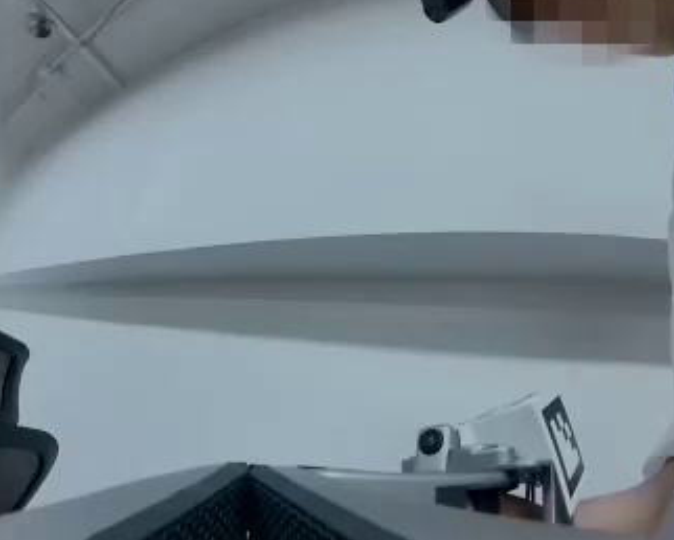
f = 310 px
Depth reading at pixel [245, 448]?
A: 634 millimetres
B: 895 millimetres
A
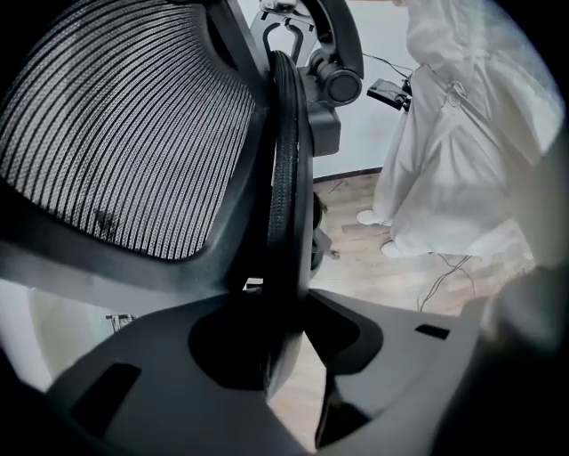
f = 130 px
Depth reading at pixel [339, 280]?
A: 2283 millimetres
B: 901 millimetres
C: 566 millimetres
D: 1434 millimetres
B
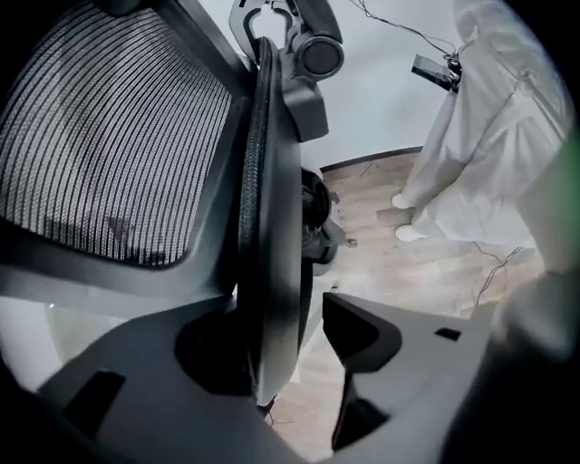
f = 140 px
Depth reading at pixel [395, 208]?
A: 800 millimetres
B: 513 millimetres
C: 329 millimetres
A
